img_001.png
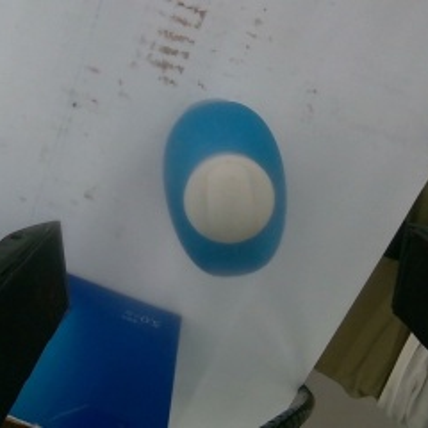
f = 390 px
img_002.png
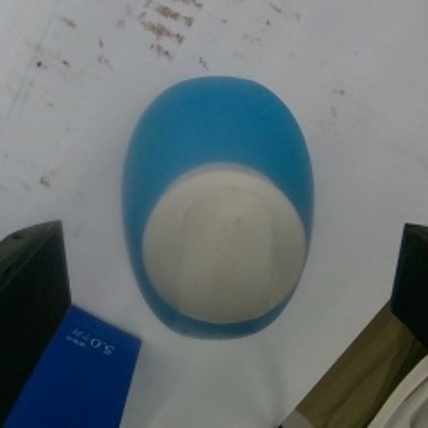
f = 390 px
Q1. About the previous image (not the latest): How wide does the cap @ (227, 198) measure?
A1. 3.1 cm

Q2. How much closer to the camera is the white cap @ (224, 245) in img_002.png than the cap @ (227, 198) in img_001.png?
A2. 6.4 cm

